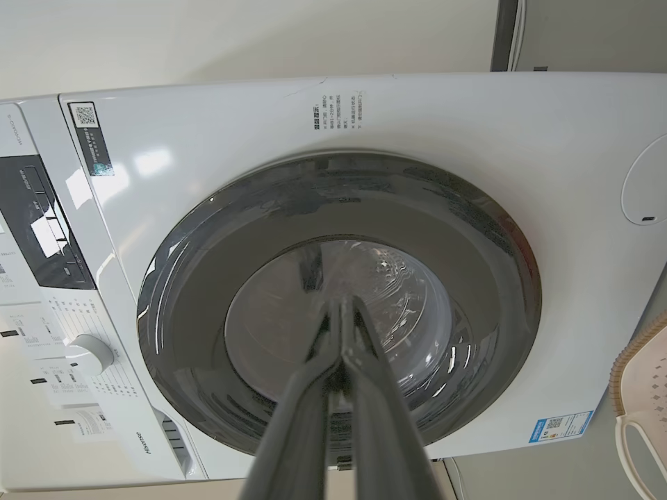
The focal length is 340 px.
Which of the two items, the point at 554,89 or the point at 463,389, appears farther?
the point at 463,389

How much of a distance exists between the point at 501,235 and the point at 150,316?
358 millimetres

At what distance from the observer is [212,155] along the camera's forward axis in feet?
1.016

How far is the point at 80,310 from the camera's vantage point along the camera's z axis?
0.419 meters

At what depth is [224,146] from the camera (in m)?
0.304

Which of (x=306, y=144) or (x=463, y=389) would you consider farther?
(x=463, y=389)

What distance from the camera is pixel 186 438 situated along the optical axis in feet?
1.770

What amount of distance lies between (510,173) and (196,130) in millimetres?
292

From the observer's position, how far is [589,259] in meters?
0.373

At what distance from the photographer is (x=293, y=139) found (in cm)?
29.7

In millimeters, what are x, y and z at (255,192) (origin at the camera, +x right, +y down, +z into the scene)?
(-66, -49, 289)

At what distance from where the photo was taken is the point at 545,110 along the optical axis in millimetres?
293

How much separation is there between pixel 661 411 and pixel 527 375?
0.479 ft

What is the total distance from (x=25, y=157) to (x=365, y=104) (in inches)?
13.10

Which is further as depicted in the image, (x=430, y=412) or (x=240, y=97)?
(x=430, y=412)

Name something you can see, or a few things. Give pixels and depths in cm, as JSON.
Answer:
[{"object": "laundry basket", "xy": [665, 389], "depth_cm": 34.6}]

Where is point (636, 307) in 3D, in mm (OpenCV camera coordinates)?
(379, 72, 409)

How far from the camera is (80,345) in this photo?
42.7 centimetres
